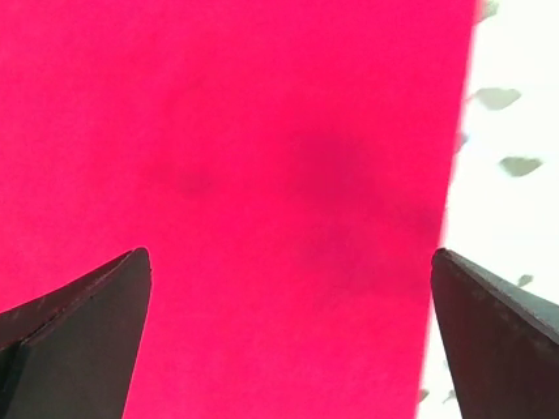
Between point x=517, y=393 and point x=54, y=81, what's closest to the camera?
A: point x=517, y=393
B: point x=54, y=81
A

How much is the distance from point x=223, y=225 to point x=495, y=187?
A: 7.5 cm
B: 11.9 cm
B

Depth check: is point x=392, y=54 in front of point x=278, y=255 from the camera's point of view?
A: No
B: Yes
B

